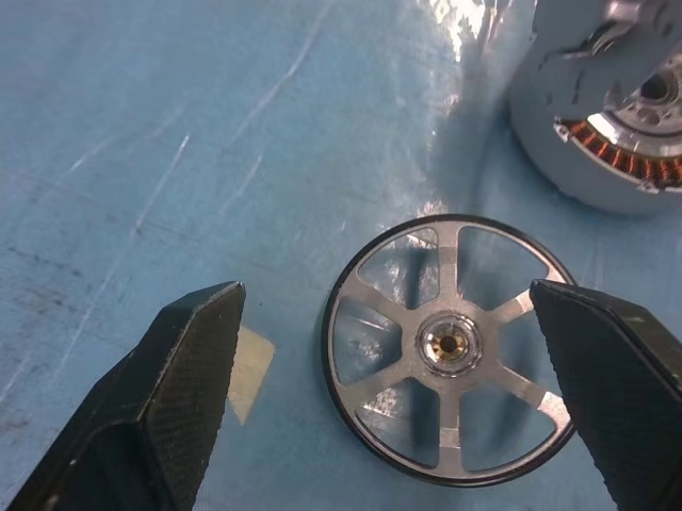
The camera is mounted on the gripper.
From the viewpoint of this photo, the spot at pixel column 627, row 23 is 11 cm away.
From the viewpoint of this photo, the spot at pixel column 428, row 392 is 14 cm away.
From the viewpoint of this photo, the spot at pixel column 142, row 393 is 6 cm away.
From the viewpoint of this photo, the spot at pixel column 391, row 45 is 19 cm away.
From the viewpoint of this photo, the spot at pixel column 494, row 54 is 19 cm away.
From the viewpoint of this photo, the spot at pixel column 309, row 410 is 14 cm away.
